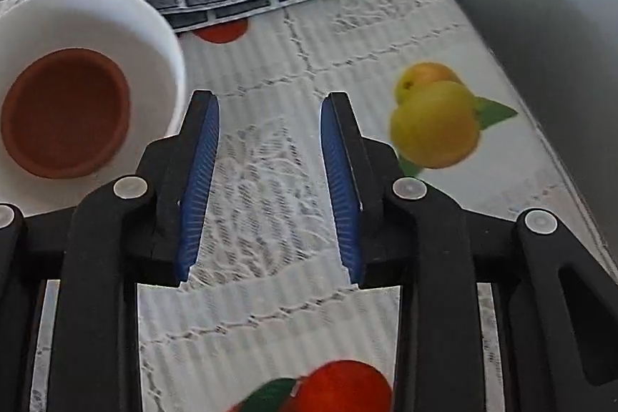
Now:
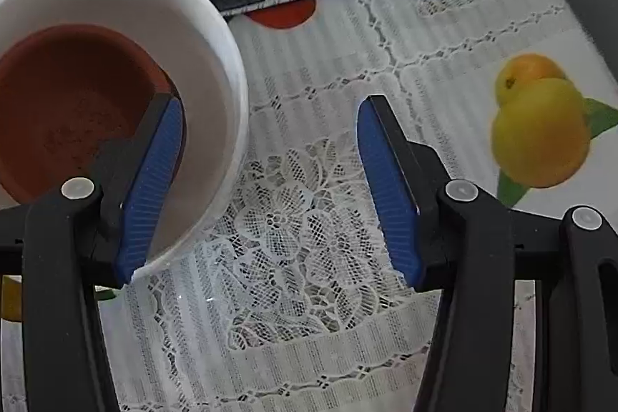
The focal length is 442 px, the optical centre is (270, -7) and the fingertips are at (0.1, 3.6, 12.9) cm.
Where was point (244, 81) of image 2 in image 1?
[188, 83]
